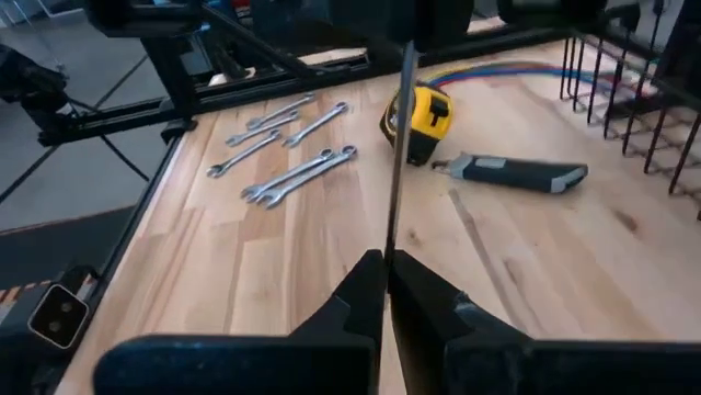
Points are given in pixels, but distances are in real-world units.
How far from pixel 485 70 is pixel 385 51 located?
17.1 cm

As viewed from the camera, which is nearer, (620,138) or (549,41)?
(620,138)

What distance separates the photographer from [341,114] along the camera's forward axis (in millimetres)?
547

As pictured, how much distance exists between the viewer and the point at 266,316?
0.302 metres

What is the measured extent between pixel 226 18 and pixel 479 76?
40.8cm

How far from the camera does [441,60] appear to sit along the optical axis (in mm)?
623

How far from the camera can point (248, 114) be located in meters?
0.600

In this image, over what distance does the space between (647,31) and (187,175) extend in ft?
2.512

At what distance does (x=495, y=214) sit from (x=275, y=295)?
0.222m

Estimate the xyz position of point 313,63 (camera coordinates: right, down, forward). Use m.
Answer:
(-0.078, -0.282, 0.733)

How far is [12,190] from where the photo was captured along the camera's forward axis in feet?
6.500

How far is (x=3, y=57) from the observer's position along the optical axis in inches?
20.81

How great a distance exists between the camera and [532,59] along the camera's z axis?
22.81 inches

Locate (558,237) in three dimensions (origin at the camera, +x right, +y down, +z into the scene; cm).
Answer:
(18.3, 3.3, 31.2)

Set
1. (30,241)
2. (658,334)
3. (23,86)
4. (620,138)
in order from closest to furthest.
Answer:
(658,334), (620,138), (23,86), (30,241)

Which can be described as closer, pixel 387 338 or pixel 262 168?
pixel 387 338

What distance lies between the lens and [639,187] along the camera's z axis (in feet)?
1.115

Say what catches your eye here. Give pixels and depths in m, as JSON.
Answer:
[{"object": "yellow tape measure", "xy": [422, 115], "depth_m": 0.383}]
